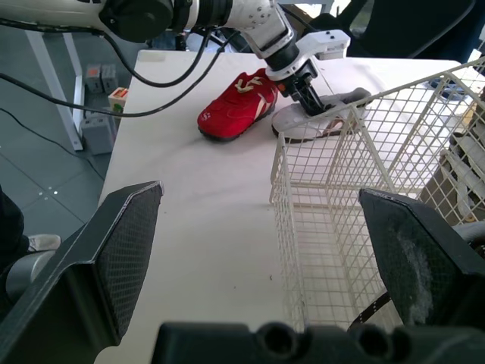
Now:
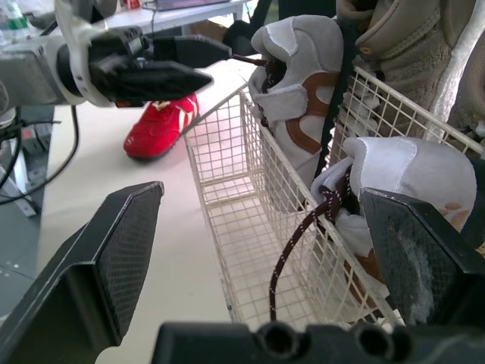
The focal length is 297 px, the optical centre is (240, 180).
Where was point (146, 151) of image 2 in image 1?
[219, 131]
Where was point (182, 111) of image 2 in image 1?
[262, 99]
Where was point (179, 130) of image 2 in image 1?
[254, 118]
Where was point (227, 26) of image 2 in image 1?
[312, 16]
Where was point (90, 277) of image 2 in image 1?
on the gripper
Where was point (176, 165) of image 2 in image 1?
[244, 153]
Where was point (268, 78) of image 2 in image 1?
moved
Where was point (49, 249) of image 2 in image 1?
hidden
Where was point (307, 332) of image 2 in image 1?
on the gripper
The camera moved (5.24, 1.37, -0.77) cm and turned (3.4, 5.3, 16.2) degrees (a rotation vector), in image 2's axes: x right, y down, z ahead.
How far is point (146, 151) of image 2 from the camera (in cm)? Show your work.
In image 1: (219, 131)
Lens distortion: small
With the camera's turn undone = (219, 131) rotated by (-3.4, -5.3, -16.2) degrees = (181, 160)
Disparity in x = 181 - 146 = 35 px
Pixels from centre = 181 - 240 = -59 px
Depth = (focal length · move right - pixels from centre · move ahead) / disparity = (297 · 5.24 - (-59) · (-0.77)) / 35 = (1556.28 - 45.43) / 35 = 1510.85 / 35 = 43.2 cm
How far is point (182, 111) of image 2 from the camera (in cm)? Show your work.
In image 1: (262, 99)
Lens distortion: small
With the camera's turn undone = (262, 99) rotated by (-3.4, -5.3, -16.2) degrees = (214, 118)
Disparity in x = 214 - 182 = 32 px
Pixels from centre = 214 - 240 = -26 px
Depth = (focal length · move right - pixels from centre · move ahead) / disparity = (297 · 5.24 - (-26) · (-0.77)) / 32 = (1556.28 - 20.02) / 32 = 1536.26 / 32 = 48.0 cm
